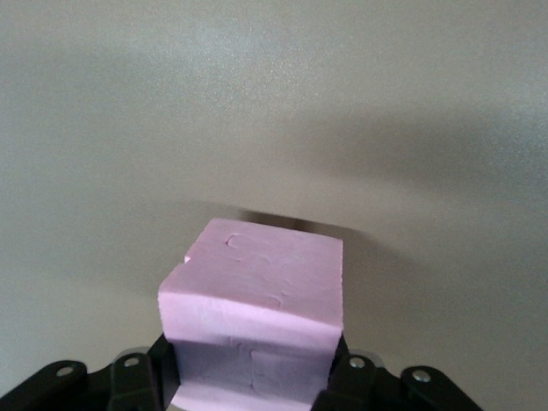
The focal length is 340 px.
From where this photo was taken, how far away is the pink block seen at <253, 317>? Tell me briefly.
About 11.0 cm from the camera.
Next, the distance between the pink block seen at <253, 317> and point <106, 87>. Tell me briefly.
roughly 15.2 cm
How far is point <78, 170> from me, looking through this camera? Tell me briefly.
20.5 cm or so.
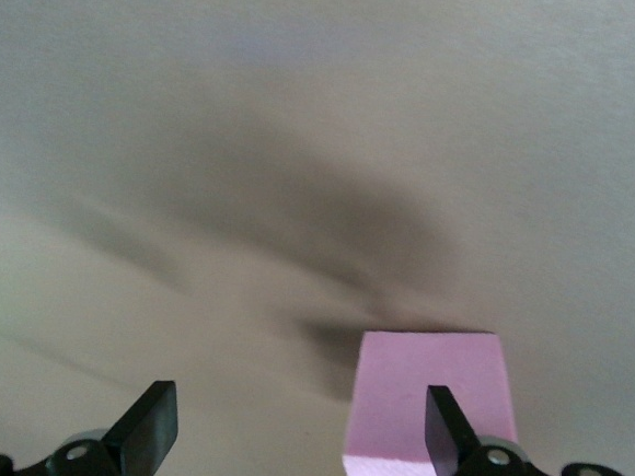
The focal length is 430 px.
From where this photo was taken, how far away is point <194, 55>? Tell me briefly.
About 14.2 cm from the camera.
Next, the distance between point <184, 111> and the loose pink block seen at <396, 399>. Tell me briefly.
roughly 13.3 cm
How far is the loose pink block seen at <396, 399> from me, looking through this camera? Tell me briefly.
16.1 cm or so.
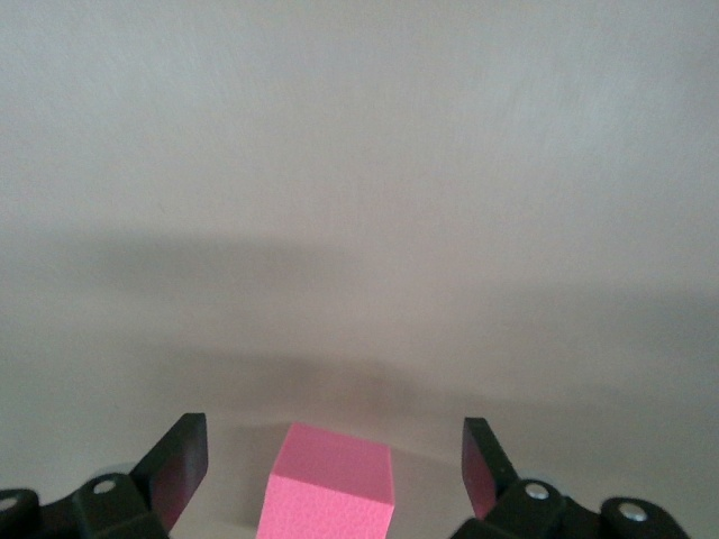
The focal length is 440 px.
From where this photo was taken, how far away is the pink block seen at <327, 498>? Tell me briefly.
About 19.8 cm from the camera.
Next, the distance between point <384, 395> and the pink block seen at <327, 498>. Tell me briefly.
roughly 6.7 cm
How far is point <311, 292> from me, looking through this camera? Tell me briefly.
23.8 cm or so.
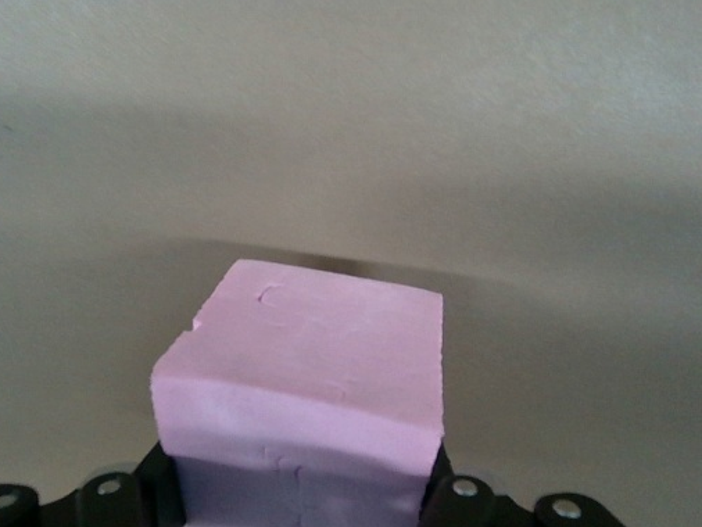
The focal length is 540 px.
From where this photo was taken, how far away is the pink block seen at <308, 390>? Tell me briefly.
About 11.2 cm from the camera.
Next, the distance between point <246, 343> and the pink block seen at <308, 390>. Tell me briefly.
roughly 2.1 cm
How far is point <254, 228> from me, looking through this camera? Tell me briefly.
20.3 cm or so.
